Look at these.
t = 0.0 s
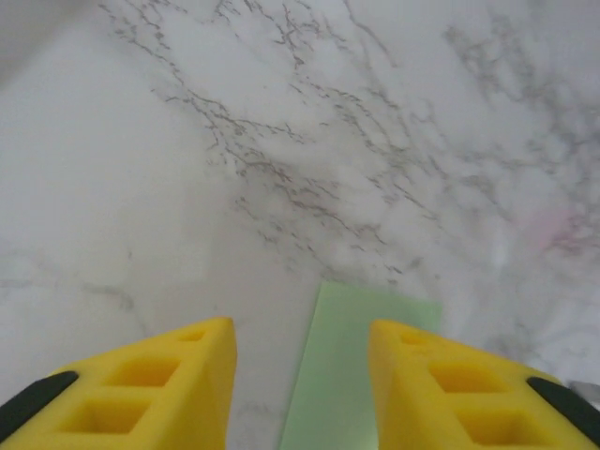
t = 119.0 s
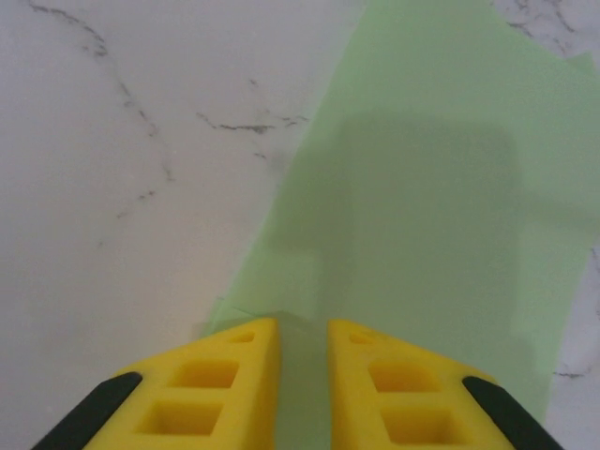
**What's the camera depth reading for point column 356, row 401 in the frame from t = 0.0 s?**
Somewhere near 0.197 meters.

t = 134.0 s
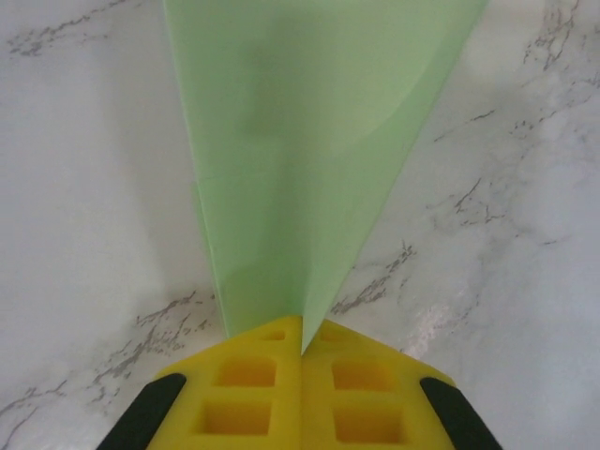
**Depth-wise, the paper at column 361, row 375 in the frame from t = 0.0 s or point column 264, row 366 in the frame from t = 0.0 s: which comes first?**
Closer: point column 264, row 366 in the frame from t = 0.0 s

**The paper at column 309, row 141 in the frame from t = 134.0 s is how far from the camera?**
Around 0.102 meters.

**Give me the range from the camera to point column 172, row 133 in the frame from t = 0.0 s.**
Roughly 0.140 meters.

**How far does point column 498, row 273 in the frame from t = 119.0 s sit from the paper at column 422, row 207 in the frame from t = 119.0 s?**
I'd say 0.034 meters.

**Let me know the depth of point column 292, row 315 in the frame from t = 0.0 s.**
Roughly 0.172 meters.

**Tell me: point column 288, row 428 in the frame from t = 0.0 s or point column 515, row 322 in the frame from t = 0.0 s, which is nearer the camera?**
Point column 288, row 428 in the frame from t = 0.0 s, I think.

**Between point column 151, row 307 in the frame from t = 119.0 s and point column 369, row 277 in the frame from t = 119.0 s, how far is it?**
Best guess: 0.056 meters.

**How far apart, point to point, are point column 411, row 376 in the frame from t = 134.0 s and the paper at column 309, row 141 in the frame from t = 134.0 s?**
Estimated: 0.065 meters.

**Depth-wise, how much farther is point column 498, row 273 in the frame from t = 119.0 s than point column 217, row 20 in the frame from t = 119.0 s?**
About 0.027 meters.

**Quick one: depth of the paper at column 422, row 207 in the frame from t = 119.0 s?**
Estimated at 0.101 meters.

